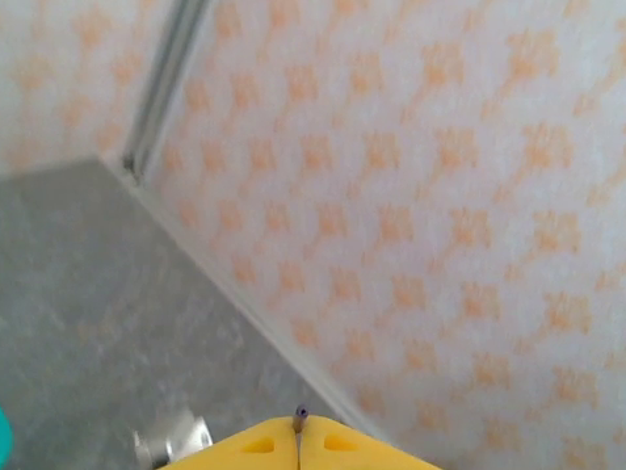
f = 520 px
(1) Which of the two, the point at (79, 99) or the point at (105, 160), is further from the camera?
Solution: the point at (105, 160)
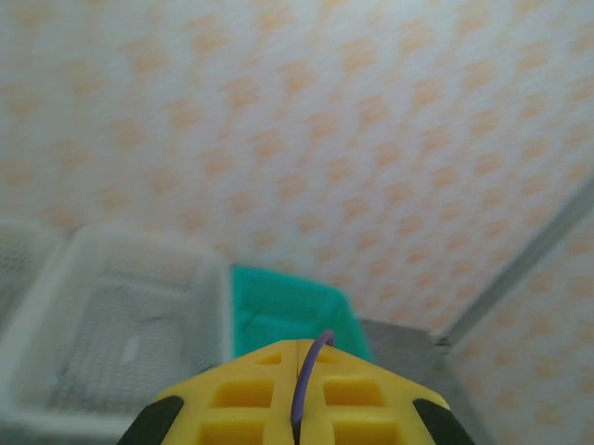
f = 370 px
(2) Which of the two, the point at (346, 318) or the point at (337, 407), is further from the camera?
Solution: the point at (346, 318)
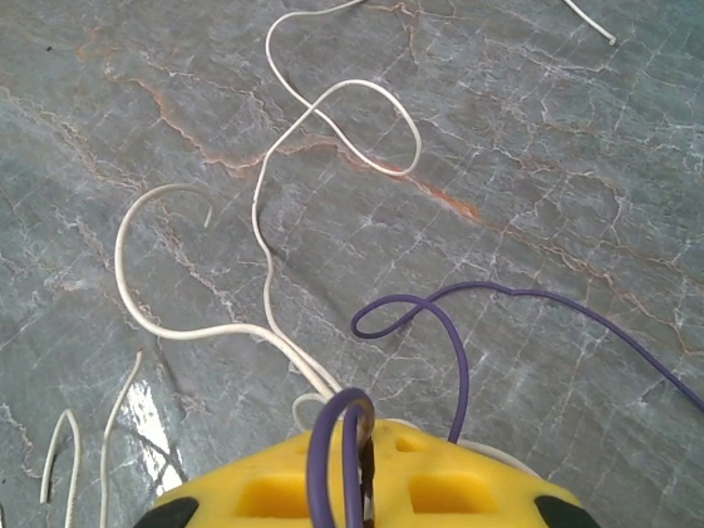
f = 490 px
(3) Which of the two, the point at (1, 142) or the point at (694, 309), is further from the camera?
Solution: the point at (1, 142)
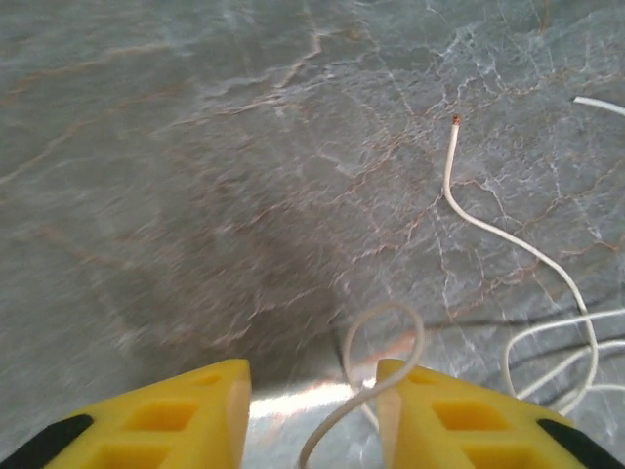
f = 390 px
(4) Which of the two, the point at (393, 390) or the point at (263, 443), is further from the camera?
Solution: the point at (263, 443)
